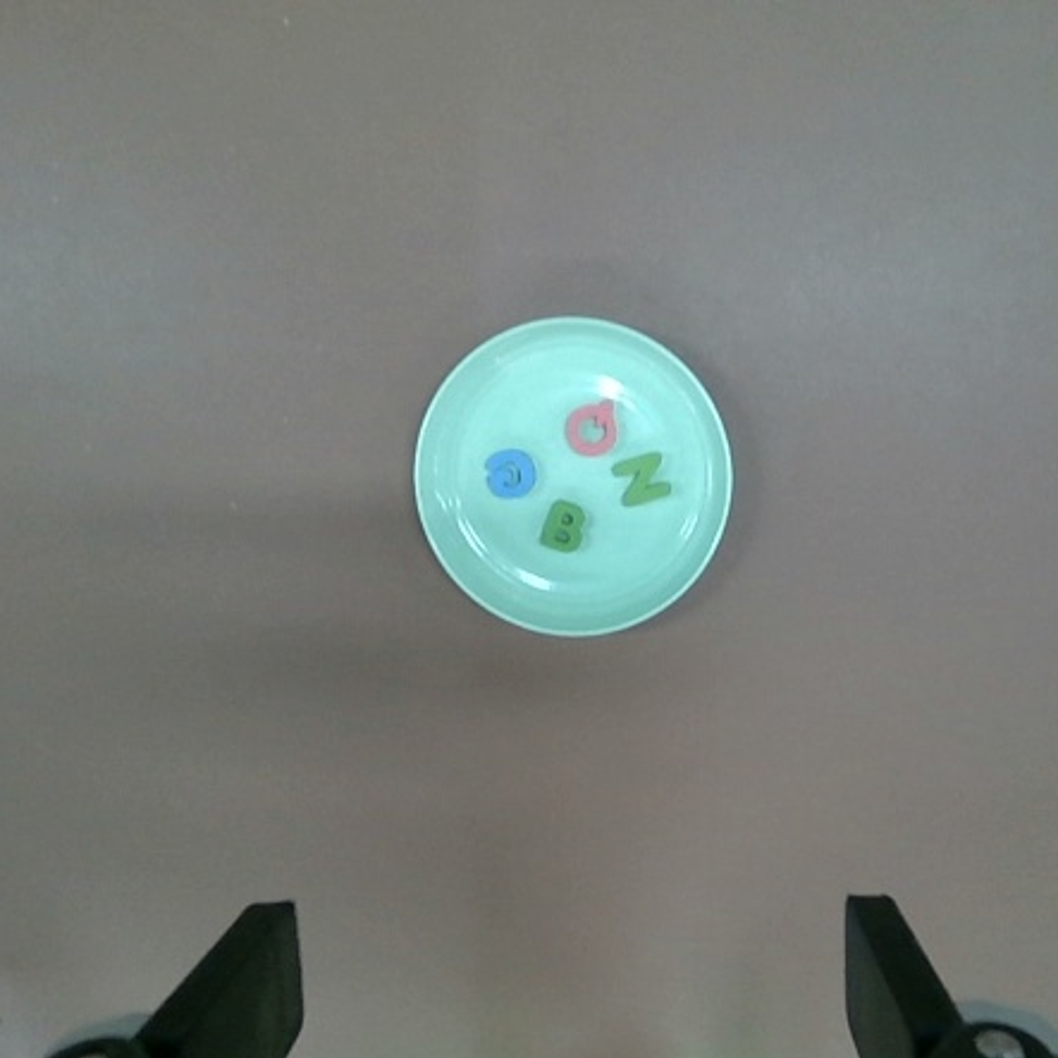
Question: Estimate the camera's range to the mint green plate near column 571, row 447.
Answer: The camera is 59.4 cm from the mint green plate near column 571, row 447.

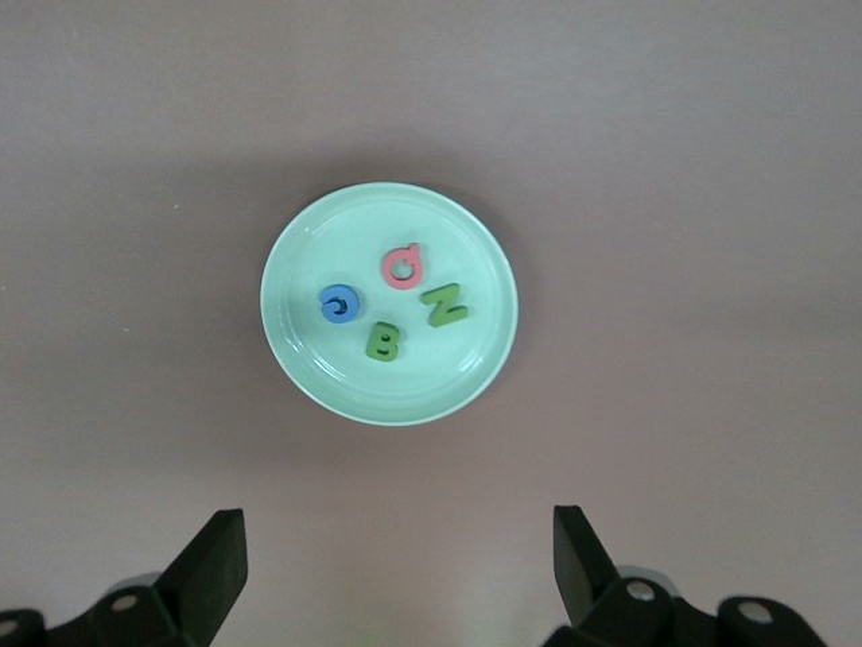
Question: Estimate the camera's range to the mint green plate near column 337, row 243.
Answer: The camera is 40.6 cm from the mint green plate near column 337, row 243.

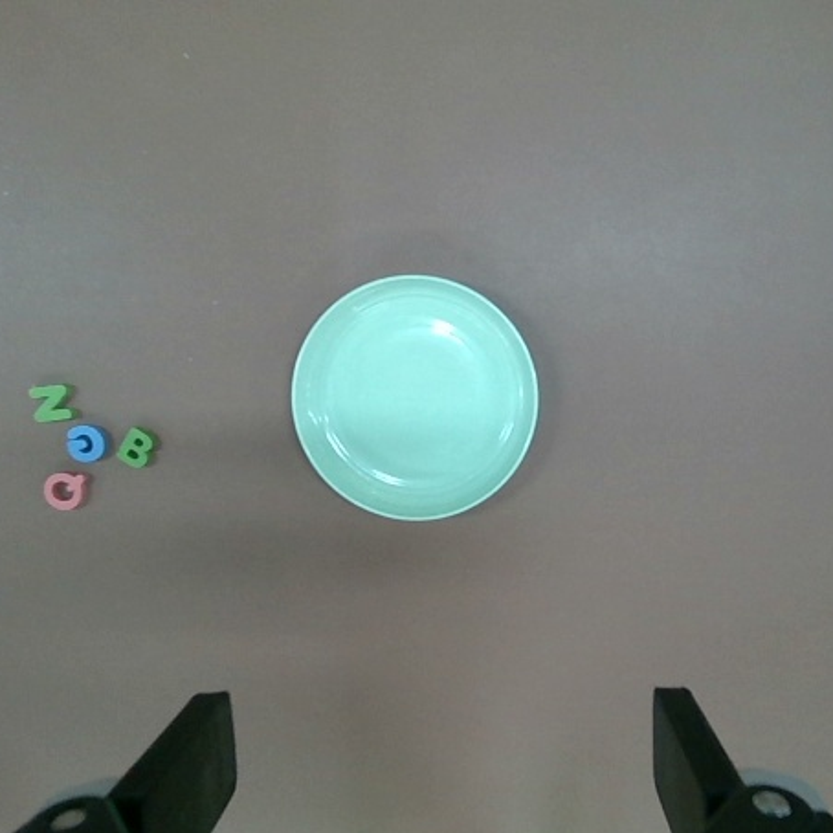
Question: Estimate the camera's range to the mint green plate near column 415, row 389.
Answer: The camera is 59.3 cm from the mint green plate near column 415, row 389.

